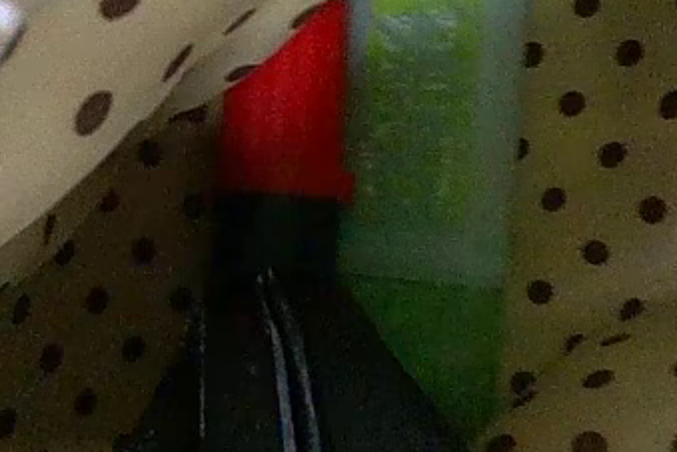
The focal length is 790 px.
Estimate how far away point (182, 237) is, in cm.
10.3
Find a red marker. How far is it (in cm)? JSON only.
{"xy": [288, 125], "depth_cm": 8.7}
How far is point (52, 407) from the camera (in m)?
0.097
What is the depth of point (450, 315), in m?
0.096
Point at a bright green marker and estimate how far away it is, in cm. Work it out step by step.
Pixel: (436, 75)
Edge pixels: (350, 107), (515, 122)
Apparent size = sqrt((515 - 350)^2 + (122 - 107)^2) = 166 px
True size: about 2.0 cm
Depth = focal length * true size / apparent size = 790 * 2.0 / 166 = 9.5 cm
